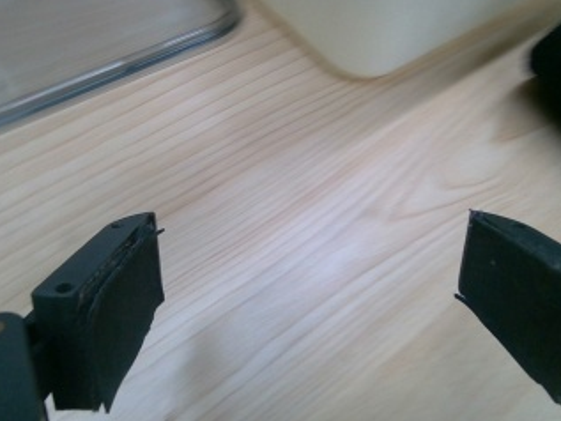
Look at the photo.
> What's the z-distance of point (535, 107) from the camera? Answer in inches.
7.9 in
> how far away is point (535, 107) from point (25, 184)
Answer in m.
0.250 m
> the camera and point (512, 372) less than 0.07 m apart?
no
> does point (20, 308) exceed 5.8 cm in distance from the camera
yes
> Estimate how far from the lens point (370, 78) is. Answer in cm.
20.5 cm
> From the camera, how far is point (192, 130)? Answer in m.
0.185 m
